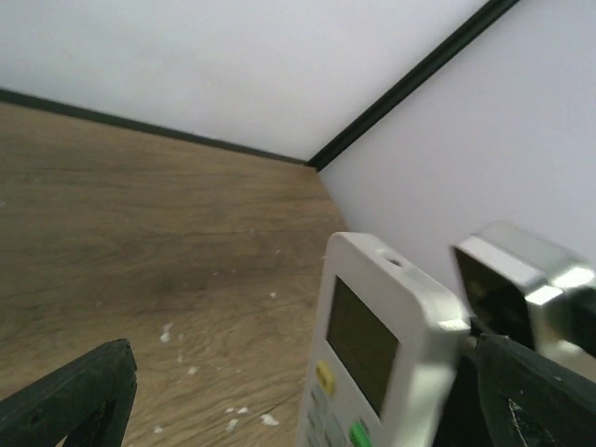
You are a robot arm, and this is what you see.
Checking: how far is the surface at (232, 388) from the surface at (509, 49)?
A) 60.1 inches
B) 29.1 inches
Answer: B) 29.1 inches
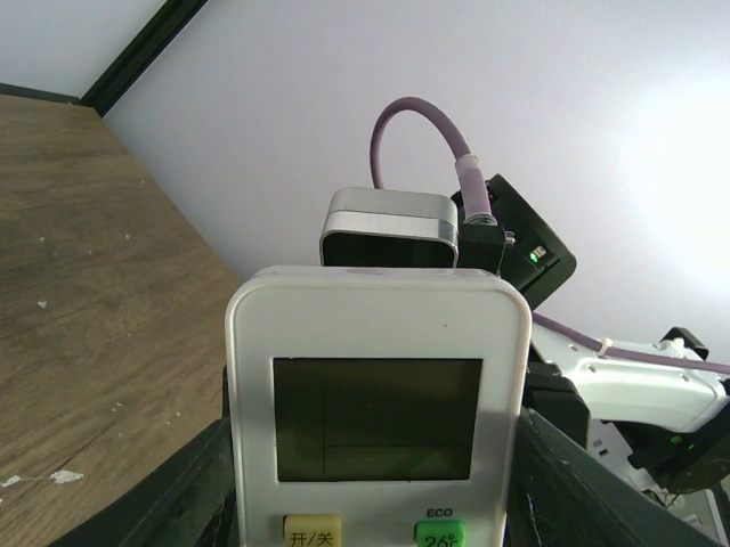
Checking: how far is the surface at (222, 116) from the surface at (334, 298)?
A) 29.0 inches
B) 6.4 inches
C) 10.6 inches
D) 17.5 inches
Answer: A) 29.0 inches
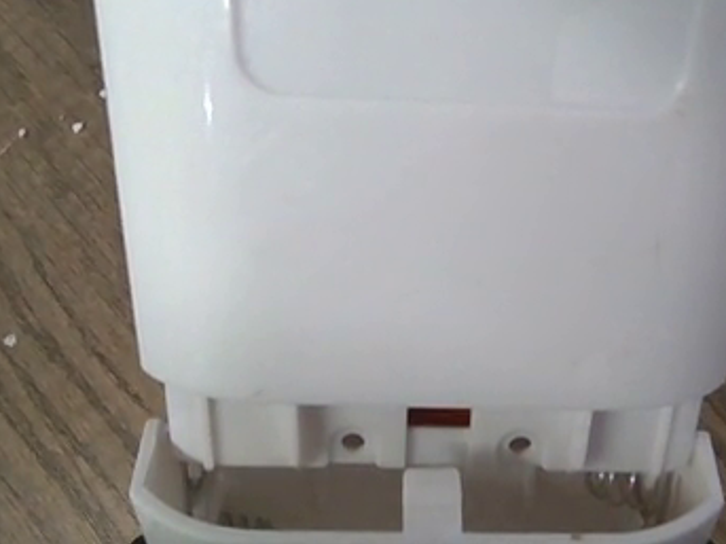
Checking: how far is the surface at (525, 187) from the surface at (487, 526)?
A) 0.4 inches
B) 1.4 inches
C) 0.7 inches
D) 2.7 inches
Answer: B) 1.4 inches
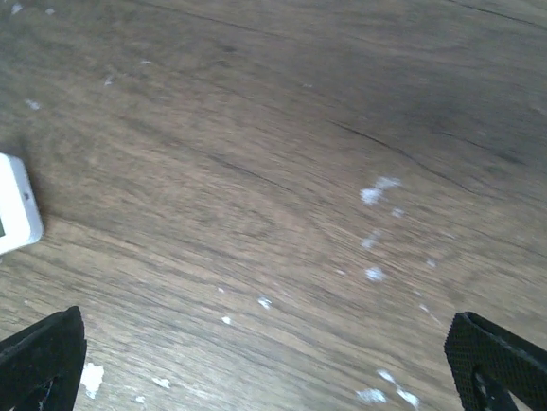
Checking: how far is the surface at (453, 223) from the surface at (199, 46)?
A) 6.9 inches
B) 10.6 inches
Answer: A) 6.9 inches
